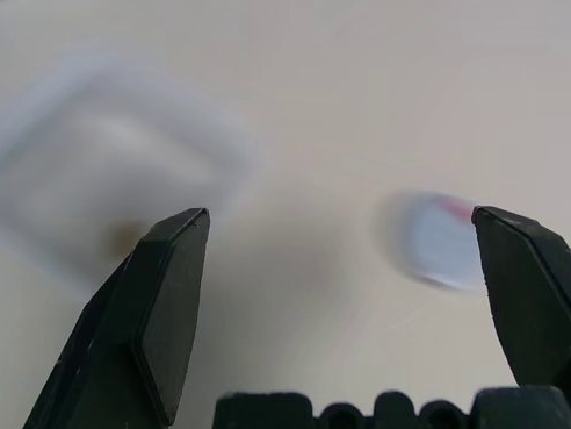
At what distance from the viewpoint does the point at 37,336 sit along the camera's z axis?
0.657ft

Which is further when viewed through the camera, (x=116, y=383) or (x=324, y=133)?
(x=324, y=133)

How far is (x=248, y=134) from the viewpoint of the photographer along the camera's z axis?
0.828ft

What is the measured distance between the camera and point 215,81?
0.883 feet

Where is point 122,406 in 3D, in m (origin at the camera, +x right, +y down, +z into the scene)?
(-0.029, 0.034, 0.083)

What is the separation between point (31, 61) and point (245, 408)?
0.953 ft

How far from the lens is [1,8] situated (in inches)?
11.95

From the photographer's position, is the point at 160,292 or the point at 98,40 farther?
the point at 98,40

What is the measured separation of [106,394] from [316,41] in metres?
0.262

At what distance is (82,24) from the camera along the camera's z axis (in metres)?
0.297

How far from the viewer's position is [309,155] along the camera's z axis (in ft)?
0.813

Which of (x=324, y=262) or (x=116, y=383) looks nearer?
(x=116, y=383)

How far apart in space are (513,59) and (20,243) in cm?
30.5

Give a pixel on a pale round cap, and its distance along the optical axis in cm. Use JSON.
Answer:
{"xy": [441, 241], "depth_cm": 22.2}

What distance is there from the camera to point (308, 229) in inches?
8.89

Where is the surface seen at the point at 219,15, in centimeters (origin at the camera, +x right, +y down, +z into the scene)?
(-4.4, -13.3, 30.2)

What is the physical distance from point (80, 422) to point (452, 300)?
0.175 meters

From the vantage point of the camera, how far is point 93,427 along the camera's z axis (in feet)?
0.242
